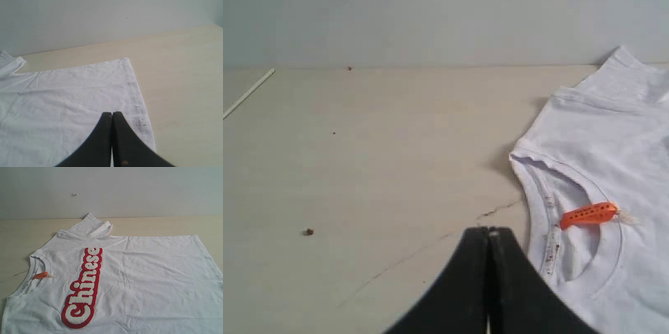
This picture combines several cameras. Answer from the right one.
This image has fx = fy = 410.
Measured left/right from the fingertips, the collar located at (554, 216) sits 6.1cm right.
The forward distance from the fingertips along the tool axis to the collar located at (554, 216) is 22.9cm.
